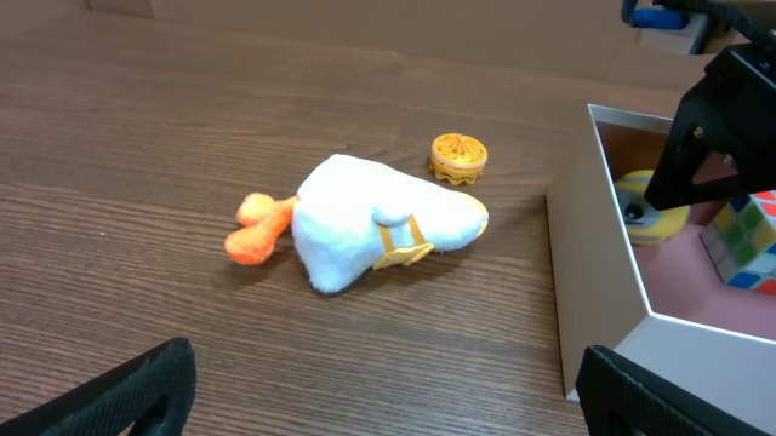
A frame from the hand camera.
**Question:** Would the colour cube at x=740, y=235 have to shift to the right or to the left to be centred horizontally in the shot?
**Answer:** left

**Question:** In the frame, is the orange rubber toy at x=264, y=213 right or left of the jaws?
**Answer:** left

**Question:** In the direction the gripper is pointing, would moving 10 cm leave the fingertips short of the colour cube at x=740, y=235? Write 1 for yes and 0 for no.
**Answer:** 1

